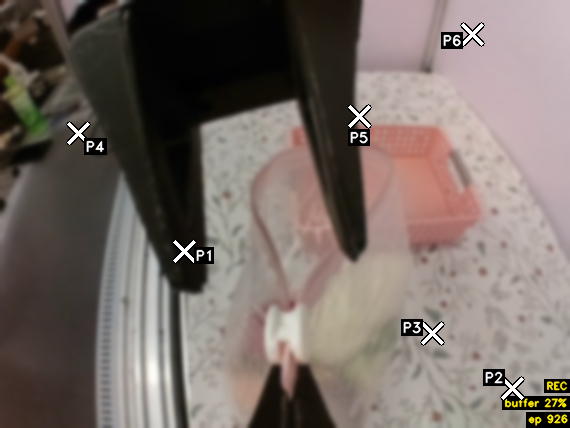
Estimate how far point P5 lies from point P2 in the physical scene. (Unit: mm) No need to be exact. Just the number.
612
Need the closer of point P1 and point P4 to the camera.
point P1
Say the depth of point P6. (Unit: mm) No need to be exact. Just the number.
595
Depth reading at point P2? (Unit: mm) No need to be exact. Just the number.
309
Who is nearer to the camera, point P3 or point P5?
point P3
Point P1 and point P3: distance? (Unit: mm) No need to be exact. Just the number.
419
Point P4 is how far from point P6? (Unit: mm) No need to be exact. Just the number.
1085
